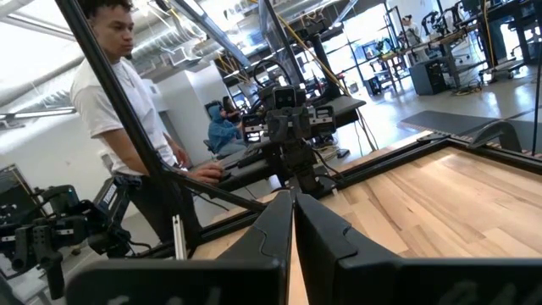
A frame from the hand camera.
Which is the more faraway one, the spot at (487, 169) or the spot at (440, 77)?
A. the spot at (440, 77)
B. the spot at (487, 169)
A
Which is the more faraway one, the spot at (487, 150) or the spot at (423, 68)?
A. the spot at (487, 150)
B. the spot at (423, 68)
B
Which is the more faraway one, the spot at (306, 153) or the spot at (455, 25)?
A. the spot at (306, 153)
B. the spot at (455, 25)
B
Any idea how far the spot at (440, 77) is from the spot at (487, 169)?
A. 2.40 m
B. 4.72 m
B
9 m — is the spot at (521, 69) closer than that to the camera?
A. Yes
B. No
A
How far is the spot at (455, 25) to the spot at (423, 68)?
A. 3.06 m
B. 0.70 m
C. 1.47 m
B
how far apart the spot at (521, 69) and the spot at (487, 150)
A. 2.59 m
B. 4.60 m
B
